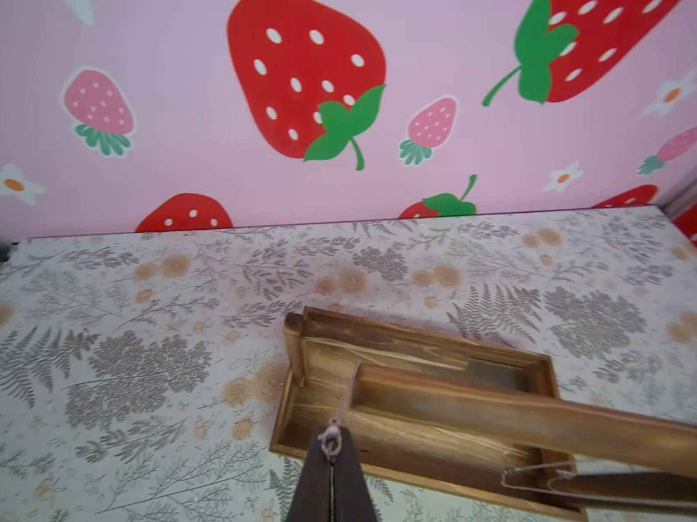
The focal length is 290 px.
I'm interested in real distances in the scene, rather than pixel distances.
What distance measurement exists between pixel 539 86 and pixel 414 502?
49.9 centimetres

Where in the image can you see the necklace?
[346,393]

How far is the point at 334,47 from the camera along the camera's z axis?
327 millimetres

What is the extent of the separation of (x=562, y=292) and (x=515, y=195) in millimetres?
187

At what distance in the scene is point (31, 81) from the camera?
0.976ft

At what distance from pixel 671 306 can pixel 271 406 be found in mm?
589

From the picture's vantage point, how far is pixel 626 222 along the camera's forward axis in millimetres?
551

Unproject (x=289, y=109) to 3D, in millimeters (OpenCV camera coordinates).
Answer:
(-74, -176, 367)

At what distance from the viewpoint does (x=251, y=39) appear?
307 millimetres

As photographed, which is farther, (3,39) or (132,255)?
(132,255)

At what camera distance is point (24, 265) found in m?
0.405

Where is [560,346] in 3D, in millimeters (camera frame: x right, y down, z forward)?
(281, 107, 394)

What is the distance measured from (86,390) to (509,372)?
50.5 centimetres

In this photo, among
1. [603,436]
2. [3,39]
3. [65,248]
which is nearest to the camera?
[603,436]

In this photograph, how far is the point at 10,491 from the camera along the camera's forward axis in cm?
26.8

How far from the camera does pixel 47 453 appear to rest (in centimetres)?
28.8

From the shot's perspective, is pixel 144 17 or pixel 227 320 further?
pixel 227 320

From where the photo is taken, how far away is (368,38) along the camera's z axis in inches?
12.86
